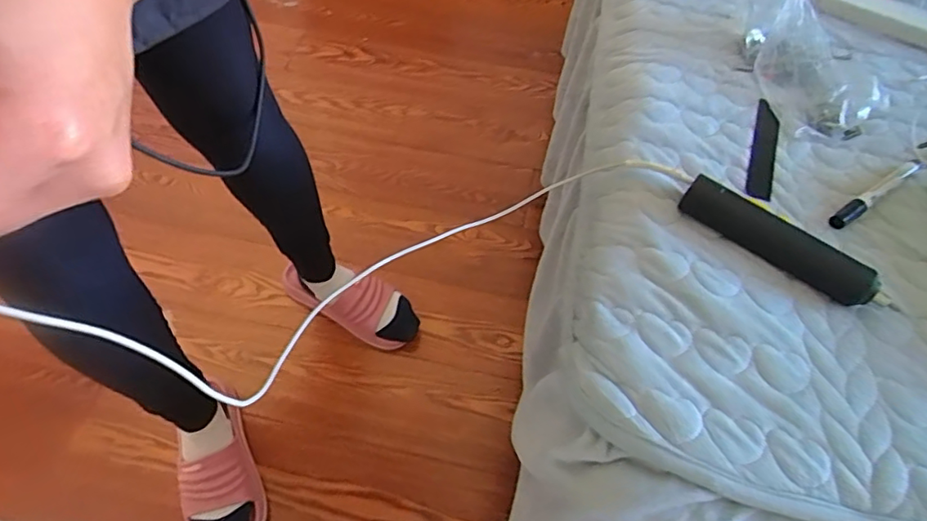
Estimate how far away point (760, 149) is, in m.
0.571
